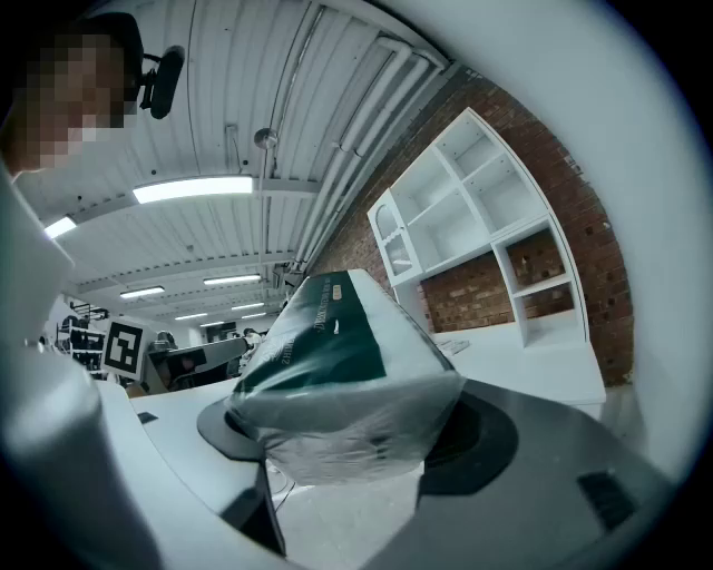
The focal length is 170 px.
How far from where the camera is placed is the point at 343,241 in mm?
2419

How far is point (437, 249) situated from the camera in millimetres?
1123

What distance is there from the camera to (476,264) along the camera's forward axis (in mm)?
953

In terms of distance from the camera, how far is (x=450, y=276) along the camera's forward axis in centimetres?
112.6

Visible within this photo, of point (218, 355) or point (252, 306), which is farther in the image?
point (252, 306)

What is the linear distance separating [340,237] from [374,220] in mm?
1299

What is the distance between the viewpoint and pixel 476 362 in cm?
69.9

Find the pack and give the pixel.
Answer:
[333,373]

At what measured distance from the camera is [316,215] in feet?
6.927

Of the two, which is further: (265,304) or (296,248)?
(265,304)

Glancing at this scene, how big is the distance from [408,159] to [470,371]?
1.640 metres

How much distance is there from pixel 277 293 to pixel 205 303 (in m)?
1.956

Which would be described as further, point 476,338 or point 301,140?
point 301,140

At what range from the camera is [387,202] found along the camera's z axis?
3.696 feet

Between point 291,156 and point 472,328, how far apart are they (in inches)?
94.03

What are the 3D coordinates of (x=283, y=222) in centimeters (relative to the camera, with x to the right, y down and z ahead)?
(-121.9, -112.4, 265.1)

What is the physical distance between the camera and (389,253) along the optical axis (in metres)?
1.206

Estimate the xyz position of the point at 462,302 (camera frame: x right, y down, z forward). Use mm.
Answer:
(764, 103, 1070)
